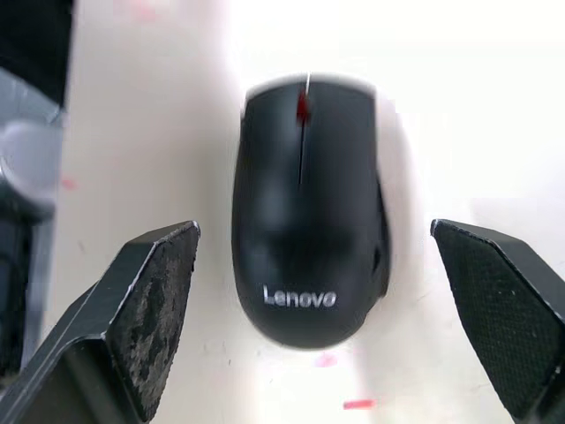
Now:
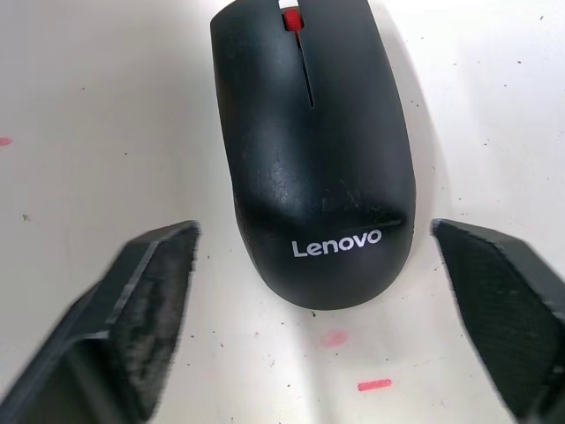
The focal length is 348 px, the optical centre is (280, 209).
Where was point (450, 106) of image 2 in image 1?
[431, 169]
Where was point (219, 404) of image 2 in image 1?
[223, 412]
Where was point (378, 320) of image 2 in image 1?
[364, 346]
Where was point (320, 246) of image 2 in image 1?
moved
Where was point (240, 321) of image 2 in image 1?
[246, 340]
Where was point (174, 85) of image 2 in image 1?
[207, 144]
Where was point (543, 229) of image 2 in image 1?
hidden
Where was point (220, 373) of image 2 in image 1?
[226, 385]
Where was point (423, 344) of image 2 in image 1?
[403, 371]
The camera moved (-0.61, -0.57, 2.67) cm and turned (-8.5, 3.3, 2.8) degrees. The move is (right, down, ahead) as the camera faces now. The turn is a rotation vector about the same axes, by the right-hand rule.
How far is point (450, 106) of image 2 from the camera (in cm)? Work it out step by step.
In image 1: (431, 169)
Lens distortion: small
Corrected for the turn = (431, 169) rotated by (8.5, -3.3, -2.8) degrees = (408, 110)
Disparity in x = 408 - 450 = -42 px
Pixels from centre = 408 - 280 = 128 px
Depth = (focal length * move right - pixels from centre * move ahead) / disparity = (348 * (-0.61) - 128 * 2.67) / (-42) = (-212.28 - 341.76) / (-42) = -554.04 / (-42) = 13.2 cm
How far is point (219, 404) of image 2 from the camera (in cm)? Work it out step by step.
In image 1: (223, 412)
Lens distortion: small
Corrected for the turn = (223, 412) rotated by (8.5, -3.3, -2.8) degrees = (215, 352)
Disparity in y = 352 - 404 = -52 px
Pixels from centre = 352 - 209 = 143 px
Depth = (focal length * move down - pixels from centre * move ahead) / disparity = (348 * (-0.57) - 143 * 2.67) / (-52) = (-198.36 - 381.81) / (-52) = -580.17 / (-52) = 11.2 cm
